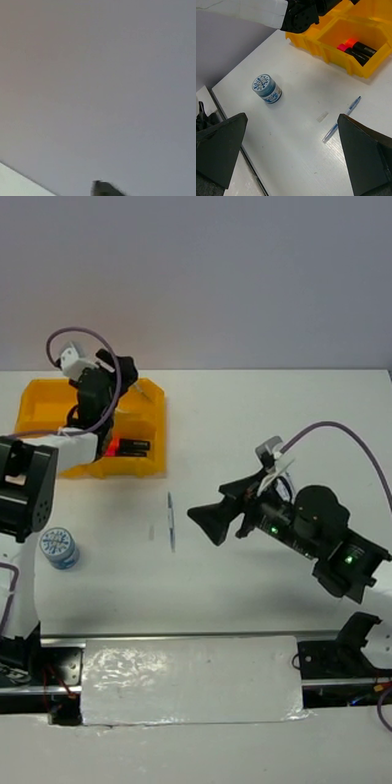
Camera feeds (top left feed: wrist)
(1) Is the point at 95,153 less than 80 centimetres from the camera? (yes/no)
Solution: yes
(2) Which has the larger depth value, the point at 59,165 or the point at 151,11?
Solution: the point at 59,165
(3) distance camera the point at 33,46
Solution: 26.2 centimetres
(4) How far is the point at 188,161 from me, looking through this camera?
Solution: 35.7 centimetres
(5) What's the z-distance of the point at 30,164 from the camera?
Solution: 35.5 centimetres
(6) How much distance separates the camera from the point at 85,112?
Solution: 30.8 centimetres
